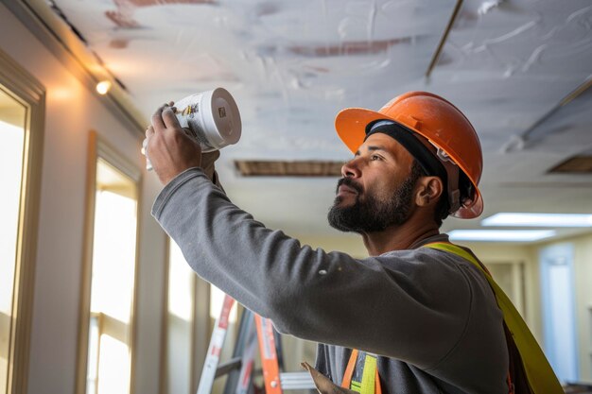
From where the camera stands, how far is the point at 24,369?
7.36 feet

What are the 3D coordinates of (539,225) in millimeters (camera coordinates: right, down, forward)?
(3292, 384, 8219)

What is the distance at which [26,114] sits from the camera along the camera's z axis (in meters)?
2.31

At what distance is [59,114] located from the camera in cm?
267

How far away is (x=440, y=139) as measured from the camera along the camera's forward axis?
1.29 m

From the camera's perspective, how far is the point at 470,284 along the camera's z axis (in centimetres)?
98

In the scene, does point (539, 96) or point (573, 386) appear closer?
point (539, 96)

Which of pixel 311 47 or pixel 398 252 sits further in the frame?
pixel 311 47

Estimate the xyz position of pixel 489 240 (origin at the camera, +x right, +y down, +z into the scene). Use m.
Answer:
(3.26, 0.73, 10.25)

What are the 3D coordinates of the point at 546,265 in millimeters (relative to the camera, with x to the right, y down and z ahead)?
(4358, 1186, 10594)

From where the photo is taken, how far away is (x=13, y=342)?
2180 millimetres

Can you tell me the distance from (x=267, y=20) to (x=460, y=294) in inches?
68.9

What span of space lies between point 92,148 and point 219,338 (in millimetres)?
1451

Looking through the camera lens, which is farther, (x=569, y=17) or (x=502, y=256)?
(x=502, y=256)

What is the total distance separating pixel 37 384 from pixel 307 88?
1.90 metres

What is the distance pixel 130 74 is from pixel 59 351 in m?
1.36

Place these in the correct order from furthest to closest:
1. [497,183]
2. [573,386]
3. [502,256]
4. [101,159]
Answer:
1. [502,256]
2. [573,386]
3. [497,183]
4. [101,159]

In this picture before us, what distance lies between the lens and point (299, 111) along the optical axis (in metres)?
3.65

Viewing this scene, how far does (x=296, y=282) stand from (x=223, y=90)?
0.56 meters

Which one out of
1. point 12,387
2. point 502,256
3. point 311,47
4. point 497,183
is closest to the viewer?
point 12,387

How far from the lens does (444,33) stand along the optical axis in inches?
99.5

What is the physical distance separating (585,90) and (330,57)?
142cm

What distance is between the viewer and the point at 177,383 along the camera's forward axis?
18.9ft
